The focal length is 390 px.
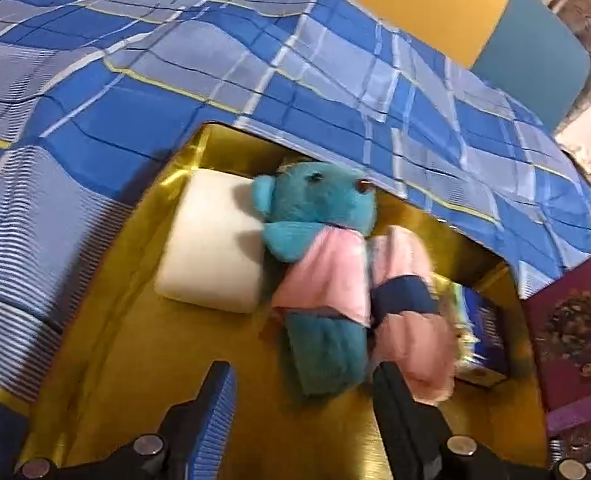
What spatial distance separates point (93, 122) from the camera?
285 millimetres

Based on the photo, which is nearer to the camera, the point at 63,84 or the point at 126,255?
the point at 126,255

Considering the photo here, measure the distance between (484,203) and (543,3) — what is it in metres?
0.882

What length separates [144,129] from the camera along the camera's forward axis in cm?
30.6

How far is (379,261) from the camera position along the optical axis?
0.855ft

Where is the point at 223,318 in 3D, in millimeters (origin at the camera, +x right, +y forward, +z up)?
(-43, 223, -46)

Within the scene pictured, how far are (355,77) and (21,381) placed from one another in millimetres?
564

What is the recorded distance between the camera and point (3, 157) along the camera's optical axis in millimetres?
232

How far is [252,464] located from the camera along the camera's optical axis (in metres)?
0.176

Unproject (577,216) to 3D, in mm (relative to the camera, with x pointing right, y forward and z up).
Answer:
(563, 628, 58)

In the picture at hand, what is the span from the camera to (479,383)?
0.263 meters

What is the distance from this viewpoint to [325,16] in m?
0.569

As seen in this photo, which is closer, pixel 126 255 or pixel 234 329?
pixel 126 255

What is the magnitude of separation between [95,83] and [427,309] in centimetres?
34.4

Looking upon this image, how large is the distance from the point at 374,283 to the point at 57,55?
1.196ft

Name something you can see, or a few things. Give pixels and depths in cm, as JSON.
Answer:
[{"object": "purple box", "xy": [590, 332], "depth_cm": 20.7}, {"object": "gold tray", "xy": [136, 351], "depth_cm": 19.0}, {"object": "small blue box", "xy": [486, 332], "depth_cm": 26.8}, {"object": "white pillow", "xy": [218, 250], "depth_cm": 23.1}, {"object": "pink roll", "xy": [407, 319], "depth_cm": 22.7}, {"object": "teal bear", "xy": [319, 269], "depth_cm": 22.2}]

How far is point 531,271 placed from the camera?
1.435 ft

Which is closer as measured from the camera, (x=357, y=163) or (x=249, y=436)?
(x=249, y=436)
